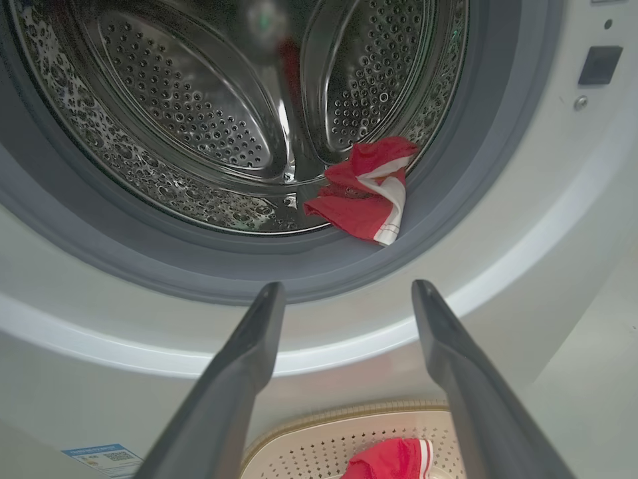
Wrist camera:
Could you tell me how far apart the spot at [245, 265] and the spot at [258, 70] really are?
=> about 31.5 centimeters
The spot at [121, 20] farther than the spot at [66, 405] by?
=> about 10.5 centimeters
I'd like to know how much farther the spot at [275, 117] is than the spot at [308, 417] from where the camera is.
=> about 15.6 centimeters
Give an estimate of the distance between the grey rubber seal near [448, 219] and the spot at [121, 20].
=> about 43.7 centimeters
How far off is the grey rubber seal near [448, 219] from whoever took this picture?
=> about 22.8 centimeters
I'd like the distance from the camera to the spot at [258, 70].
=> about 44.1 centimeters
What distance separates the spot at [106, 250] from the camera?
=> about 21.1 centimeters
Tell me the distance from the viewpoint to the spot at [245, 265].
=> about 23.8 centimeters
